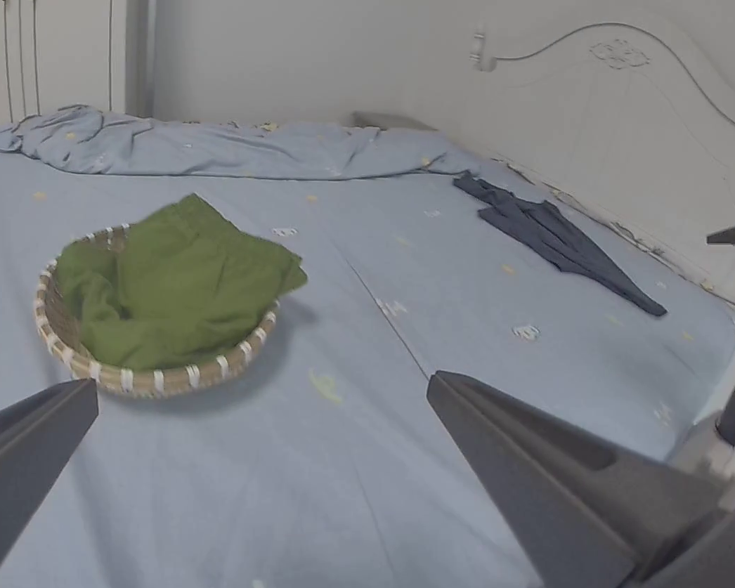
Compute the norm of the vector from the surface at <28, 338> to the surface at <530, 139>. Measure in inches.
They're about 66.3 inches apart.

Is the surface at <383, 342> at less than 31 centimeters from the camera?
Nope

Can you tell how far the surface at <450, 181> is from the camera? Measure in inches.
It's about 46.6 inches away.

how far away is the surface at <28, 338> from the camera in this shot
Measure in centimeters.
Its depth is about 30.6 centimeters.

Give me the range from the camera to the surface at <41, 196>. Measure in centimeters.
Approximately 52.2 centimeters.

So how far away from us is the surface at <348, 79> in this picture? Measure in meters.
About 1.808 meters from the camera.

